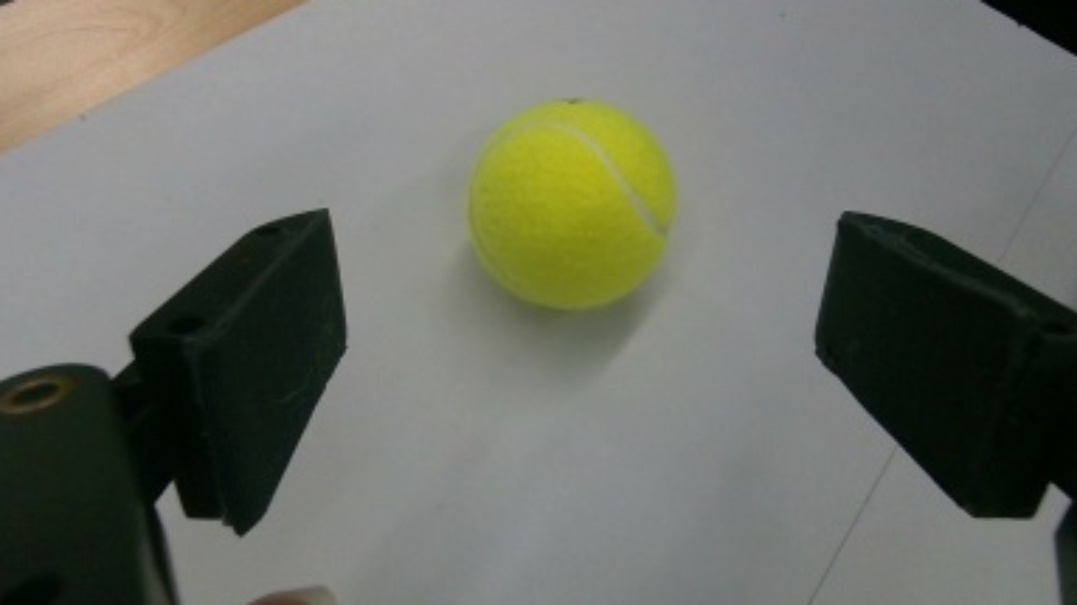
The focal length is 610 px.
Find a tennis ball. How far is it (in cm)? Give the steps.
Pixel: (575, 204)
Endpoints: (539, 305), (600, 103)
Apparent span = sqrt((600 - 539)**2 + (305 - 103)**2) = 211 px
Actual span ~ 6.3 cm
Depth = focal length * actual span / apparent span = 610 * 6.3 / 211 = 18.2 cm
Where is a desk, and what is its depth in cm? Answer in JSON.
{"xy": [538, 496], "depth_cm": 18.5}
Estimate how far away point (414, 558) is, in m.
0.17
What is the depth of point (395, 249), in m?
0.22
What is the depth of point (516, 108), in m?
0.26
